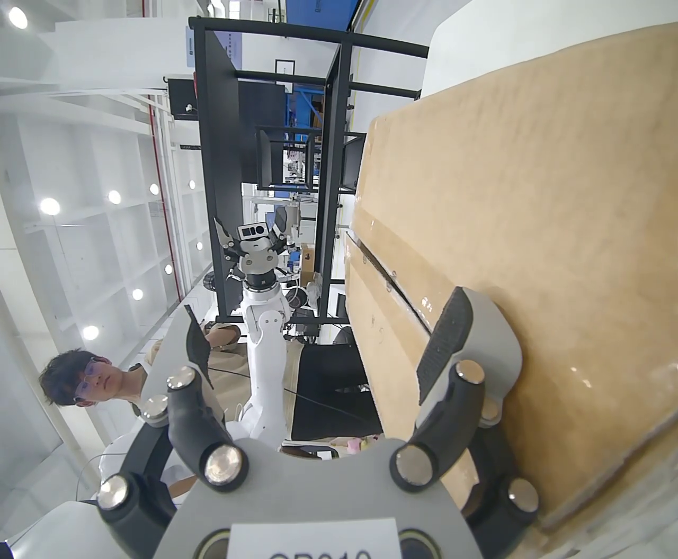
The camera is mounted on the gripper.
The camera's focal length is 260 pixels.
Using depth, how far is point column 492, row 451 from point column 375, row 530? 0.041 metres.
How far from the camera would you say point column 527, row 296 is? 0.076 metres.
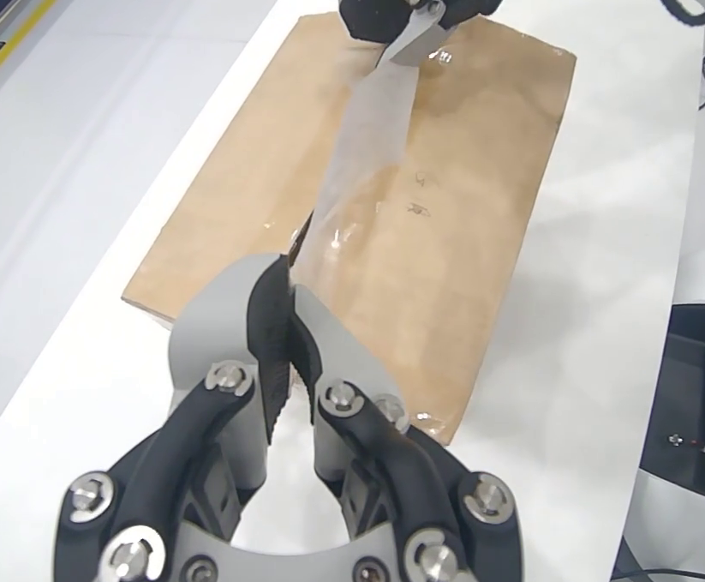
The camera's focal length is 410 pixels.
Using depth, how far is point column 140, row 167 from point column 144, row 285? 1.271 metres.
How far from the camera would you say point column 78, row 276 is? 1.158 metres.
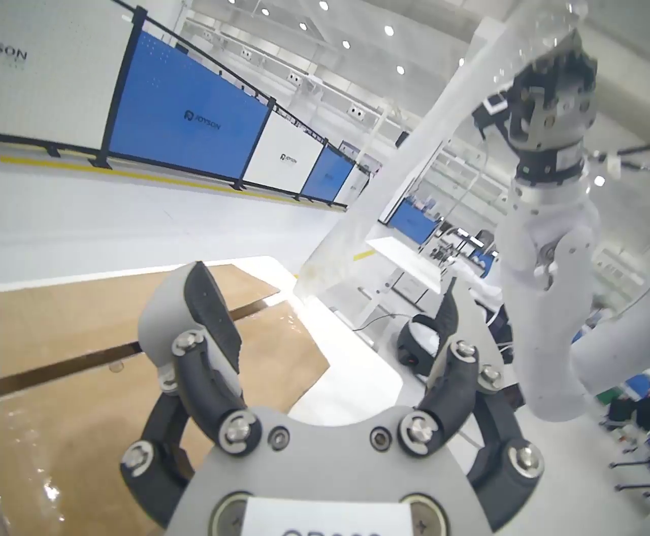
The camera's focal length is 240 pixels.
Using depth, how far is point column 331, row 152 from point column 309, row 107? 2.821 metres.
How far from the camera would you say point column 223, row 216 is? 2.253 metres.
